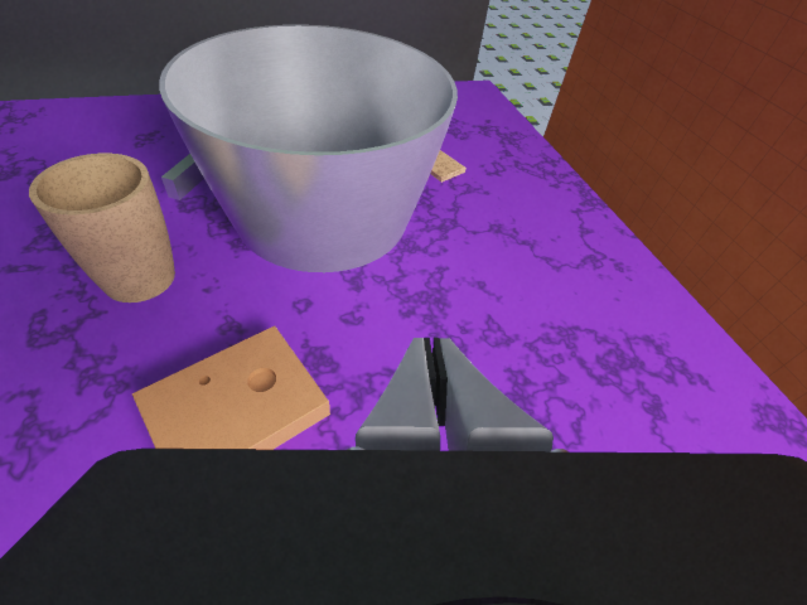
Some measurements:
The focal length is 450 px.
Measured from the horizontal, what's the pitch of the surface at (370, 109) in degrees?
78

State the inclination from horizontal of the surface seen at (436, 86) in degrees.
81

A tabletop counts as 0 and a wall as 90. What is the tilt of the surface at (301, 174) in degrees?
81

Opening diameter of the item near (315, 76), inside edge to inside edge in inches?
7.9

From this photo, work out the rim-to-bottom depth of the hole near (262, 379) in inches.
0.2

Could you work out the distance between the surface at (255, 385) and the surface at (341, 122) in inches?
11.0

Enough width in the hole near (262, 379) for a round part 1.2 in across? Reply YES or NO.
NO.

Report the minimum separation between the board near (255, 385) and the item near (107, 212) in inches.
3.2

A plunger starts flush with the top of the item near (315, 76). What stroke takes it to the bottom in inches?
4.6

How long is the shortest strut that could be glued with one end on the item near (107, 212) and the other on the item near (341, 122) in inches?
1.2

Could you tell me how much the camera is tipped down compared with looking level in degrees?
49

